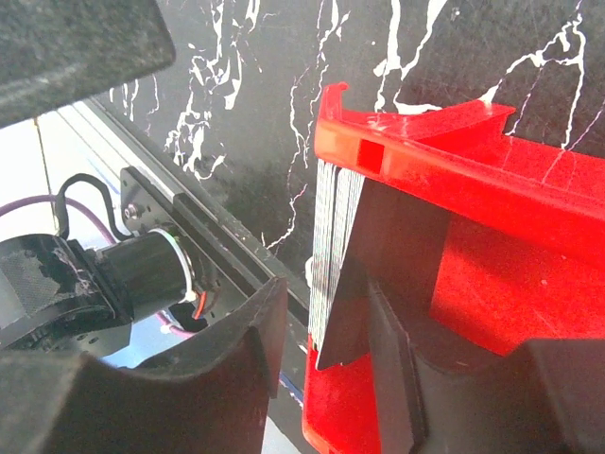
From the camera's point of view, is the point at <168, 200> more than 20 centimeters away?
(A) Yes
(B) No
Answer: A
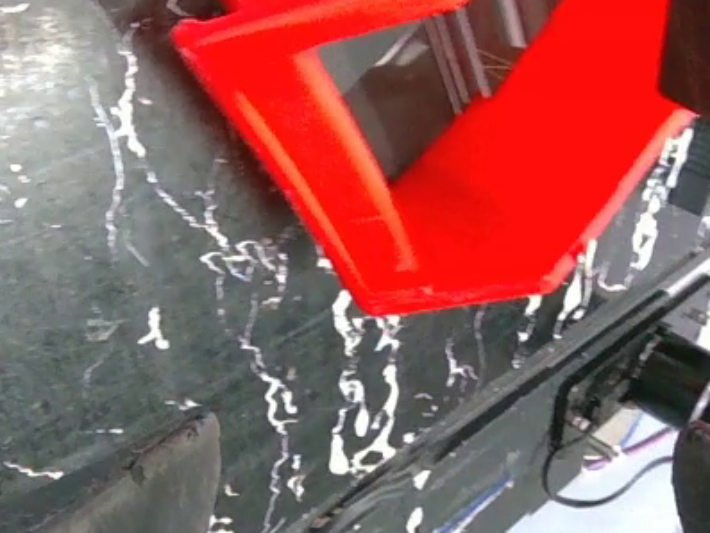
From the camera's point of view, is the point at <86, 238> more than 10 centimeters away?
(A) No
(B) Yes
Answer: B
